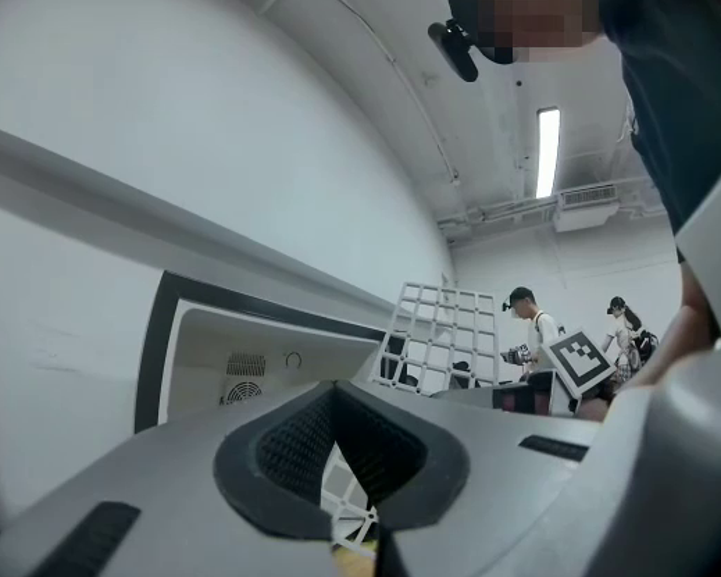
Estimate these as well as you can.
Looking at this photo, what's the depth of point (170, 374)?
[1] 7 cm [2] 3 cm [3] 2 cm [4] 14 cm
4
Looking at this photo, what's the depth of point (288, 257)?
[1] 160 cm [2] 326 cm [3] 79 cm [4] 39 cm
3
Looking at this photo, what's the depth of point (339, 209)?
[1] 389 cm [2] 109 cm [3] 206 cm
2
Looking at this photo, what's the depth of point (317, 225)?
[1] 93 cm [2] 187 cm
1
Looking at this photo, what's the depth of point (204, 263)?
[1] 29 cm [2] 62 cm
2
